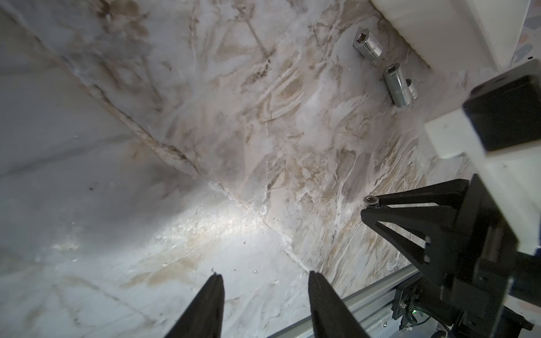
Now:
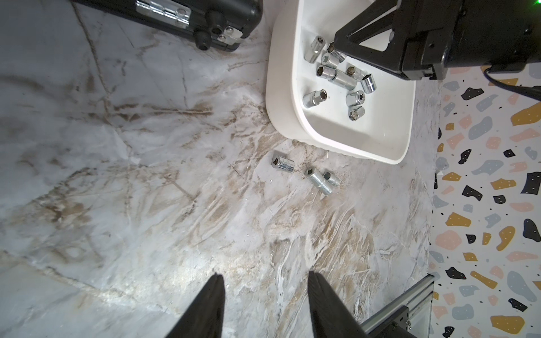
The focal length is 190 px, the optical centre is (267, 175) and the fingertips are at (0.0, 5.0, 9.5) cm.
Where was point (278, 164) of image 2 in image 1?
[364, 42]
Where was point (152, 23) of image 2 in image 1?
out of view
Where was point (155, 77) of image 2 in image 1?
out of view
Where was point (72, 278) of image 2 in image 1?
[126, 114]
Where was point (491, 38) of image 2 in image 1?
out of view
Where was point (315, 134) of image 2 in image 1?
out of view
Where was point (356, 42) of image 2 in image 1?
out of view
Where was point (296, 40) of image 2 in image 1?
out of view
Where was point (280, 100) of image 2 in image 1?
out of view
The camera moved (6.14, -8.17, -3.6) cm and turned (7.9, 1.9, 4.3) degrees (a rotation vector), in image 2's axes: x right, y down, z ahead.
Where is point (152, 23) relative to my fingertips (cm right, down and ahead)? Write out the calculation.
Same point in image 1: out of view, so can't triangulate
Estimated depth: about 14.5 cm
Right of the camera: about -8.8 cm
Down from the camera: about -10.9 cm
From the fingertips = (right, down, depth) - fingertips = (-8.8, -10.9, 14.5) - (0.0, 5.0, 9.5) = (-8.8, -15.9, 5.0) cm
If I closed now, would that point be between the fingertips? no
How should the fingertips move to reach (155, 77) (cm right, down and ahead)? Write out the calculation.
Same point in image 1: out of view, so can't triangulate
Estimated depth: about 16.1 cm
Right of the camera: about -9.5 cm
Down from the camera: about -7.8 cm
From the fingertips = (right, down, depth) - fingertips = (-9.5, -7.8, 16.1) - (0.0, 5.0, 9.5) = (-9.5, -12.8, 6.6) cm
If I closed now, would that point be between the fingertips? no
